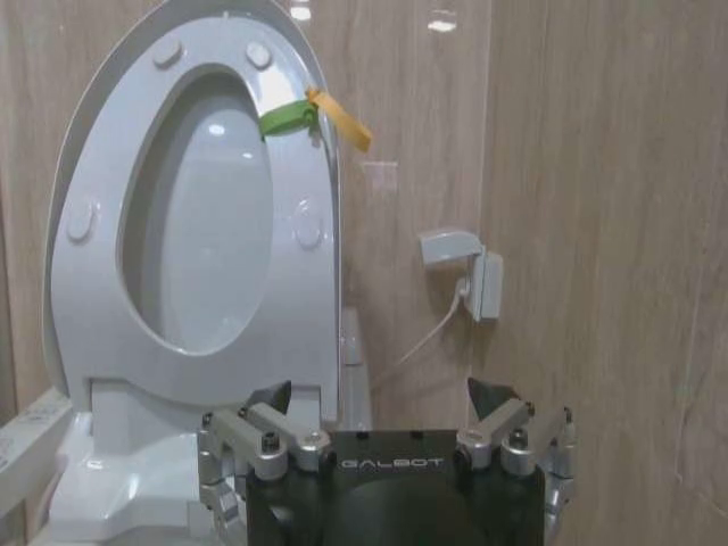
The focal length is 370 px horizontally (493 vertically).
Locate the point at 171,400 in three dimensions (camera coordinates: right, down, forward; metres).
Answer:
(-0.274, 0.130, 0.513)

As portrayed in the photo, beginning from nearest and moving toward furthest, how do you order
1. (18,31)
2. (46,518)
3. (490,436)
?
(490,436) < (46,518) < (18,31)

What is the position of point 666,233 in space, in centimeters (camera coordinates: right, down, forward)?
(26.9, -2.9, 33.0)

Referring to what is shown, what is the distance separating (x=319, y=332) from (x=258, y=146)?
0.764 feet

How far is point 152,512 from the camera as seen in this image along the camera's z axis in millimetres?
482

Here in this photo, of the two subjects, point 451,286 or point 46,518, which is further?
point 451,286

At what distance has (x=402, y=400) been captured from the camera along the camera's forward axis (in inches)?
34.13

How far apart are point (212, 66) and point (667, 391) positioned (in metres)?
0.604

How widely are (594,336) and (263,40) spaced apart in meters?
0.523

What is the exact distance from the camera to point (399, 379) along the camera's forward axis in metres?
0.864

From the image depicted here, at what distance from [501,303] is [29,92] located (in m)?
1.042

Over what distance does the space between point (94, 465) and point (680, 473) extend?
2.215 feet

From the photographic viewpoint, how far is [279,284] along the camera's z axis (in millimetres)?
466

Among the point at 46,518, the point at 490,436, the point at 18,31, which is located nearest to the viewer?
the point at 490,436

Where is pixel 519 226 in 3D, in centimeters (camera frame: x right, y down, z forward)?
(26.3, -6.5, 64.1)

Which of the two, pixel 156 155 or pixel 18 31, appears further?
pixel 18 31

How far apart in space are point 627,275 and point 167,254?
1.910ft

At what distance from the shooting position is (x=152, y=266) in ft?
1.726

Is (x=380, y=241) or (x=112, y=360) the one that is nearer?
(x=112, y=360)

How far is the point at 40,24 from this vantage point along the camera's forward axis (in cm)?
78.1

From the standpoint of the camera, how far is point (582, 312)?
0.453 m

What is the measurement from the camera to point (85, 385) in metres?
0.497

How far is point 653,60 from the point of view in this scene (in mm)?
351
